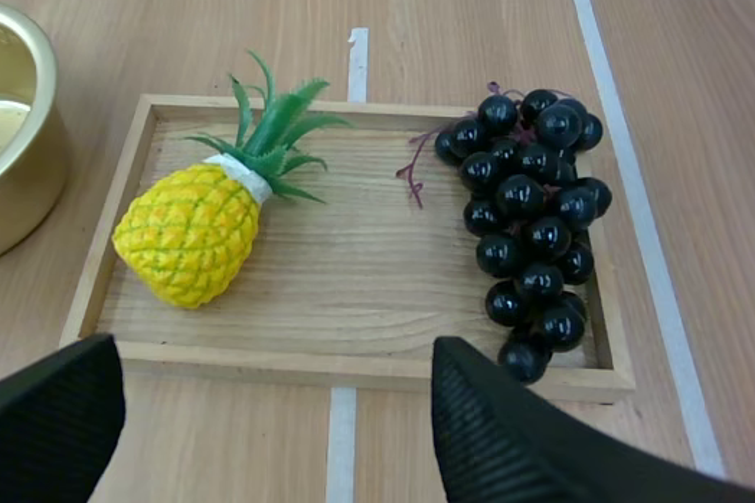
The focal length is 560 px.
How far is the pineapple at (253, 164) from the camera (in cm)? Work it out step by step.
Real size ≈ 12.5 cm
Opposite edges: (154, 293), (320, 79)
Size in pixels = √((320 − 154)² + (293 − 79)²) = 271 px
Distance from the camera = focal length × real size / size in pixels = 560 × 12.5 / 271 = 25.8 cm
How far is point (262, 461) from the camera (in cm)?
25.2
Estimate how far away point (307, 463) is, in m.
0.252
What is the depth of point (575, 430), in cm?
7.5
